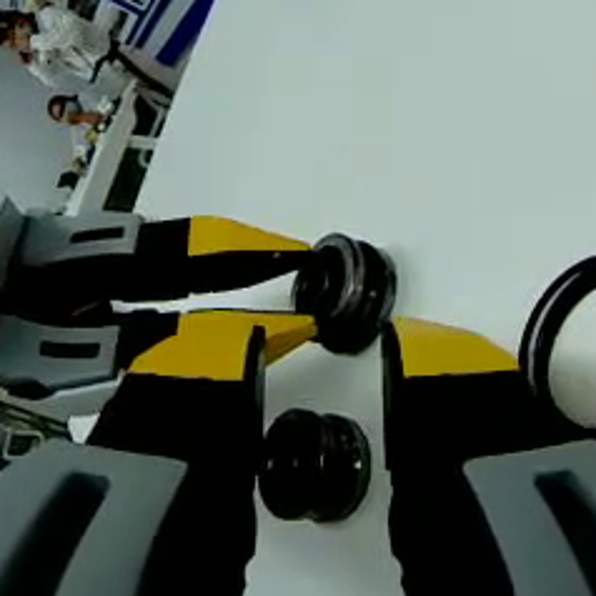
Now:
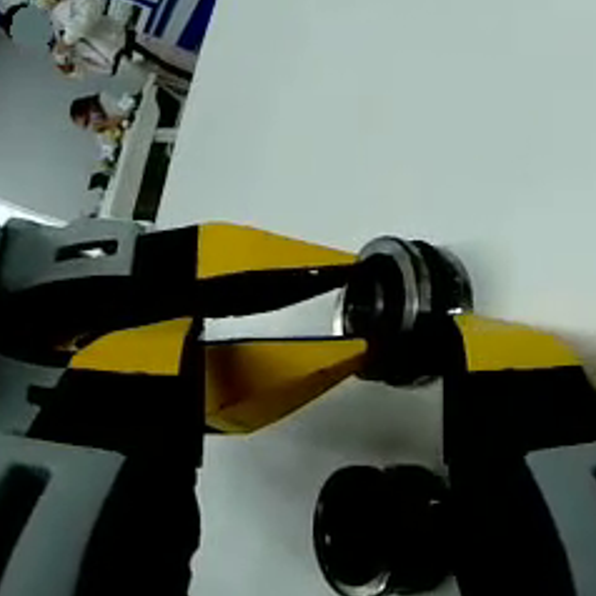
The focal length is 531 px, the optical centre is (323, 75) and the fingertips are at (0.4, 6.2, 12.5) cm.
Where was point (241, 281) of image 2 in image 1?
[220, 260]
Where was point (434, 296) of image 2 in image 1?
[365, 281]
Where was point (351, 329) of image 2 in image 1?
[302, 304]
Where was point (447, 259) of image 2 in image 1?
[381, 256]
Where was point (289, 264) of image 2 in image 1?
[258, 247]
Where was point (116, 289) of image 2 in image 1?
[121, 265]
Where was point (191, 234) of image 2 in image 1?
[185, 224]
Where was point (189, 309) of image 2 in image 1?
[179, 283]
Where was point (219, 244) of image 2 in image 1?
[205, 233]
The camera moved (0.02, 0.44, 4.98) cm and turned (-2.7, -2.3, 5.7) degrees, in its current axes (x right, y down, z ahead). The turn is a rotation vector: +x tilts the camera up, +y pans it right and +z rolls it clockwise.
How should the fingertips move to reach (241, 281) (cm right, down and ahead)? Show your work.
Same point in image 1: (220, 260)
Lens distortion: noticeable, but triangulation still works here
With the camera's turn undone = (220, 260) rotated by (2.7, 2.3, -5.7) degrees = (261, 239)
Parallax in y = 239 - 281 = -42 px
Pixels from centre = 239 - 75 = 164 px
Depth = (focal length * move down - pixels from centre * move ahead) / parallax = (531 * 0.44 - 164 * 4.98) / (-42) = (233.64 - 816.72) / (-42) = -583.08 / (-42) = 13.9 cm
Right of the camera: about -2.3 cm
Down from the camera: about 5.8 cm
From the fingertips = (right, down, depth) - fingertips = (-2.3, 5.8, 13.9) - (0.4, 6.2, 12.5) = (-2.7, -0.4, 1.4) cm
Between the fingers? maybe
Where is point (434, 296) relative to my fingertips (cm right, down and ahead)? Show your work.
Same point in image 1: (365, 281)
Lens distortion: noticeable, but triangulation still works here
With the camera's turn undone = (365, 281) rotated by (2.7, 2.3, -5.7) degrees = (404, 247)
Parallax in y = 247 - 296 = -49 px
Pixels from centre = 247 - 75 = 172 px
Depth = (focal length * move down - pixels from centre * move ahead) / parallax = (531 * 0.44 - 172 * 4.98) / (-49) = (233.64 - 856.56) / (-49) = -622.92 / (-49) = 12.7 cm
Right of the camera: about 2.9 cm
Down from the camera: about 5.8 cm
From the fingertips = (right, down, depth) - fingertips = (2.9, 5.8, 12.7) - (0.4, 6.2, 12.5) = (2.5, -0.4, 0.2) cm
Between the fingers? maybe
